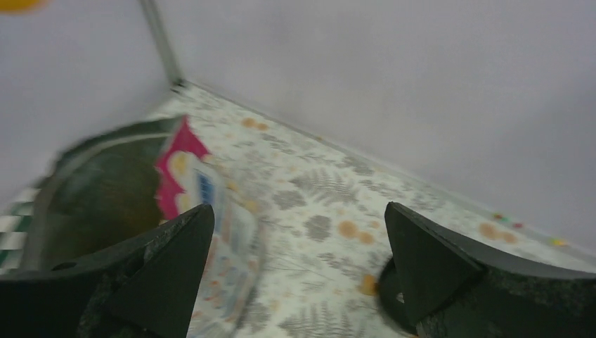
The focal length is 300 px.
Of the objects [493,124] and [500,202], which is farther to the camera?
[500,202]

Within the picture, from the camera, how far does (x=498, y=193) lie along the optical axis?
2.044ft

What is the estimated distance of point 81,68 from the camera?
69.3cm

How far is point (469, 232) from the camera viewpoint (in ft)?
2.040

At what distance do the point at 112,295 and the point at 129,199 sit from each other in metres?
0.318

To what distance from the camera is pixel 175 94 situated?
87.4cm

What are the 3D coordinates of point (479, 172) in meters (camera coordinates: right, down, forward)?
(0.362, -0.001, 0.611)

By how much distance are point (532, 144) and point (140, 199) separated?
2.017 ft

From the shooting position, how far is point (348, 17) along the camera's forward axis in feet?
1.746

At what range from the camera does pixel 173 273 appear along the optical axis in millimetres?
103

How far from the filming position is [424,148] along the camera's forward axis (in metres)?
0.642

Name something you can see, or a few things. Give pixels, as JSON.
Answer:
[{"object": "bag", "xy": [184, 169]}]

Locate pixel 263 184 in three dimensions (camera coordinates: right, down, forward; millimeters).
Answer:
(-85, 26, 684)

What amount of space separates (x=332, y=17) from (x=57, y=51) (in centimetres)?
58.2

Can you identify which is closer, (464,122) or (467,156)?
(464,122)

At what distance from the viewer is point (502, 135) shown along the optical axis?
1.750 feet

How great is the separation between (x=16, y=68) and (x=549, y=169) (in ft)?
3.360
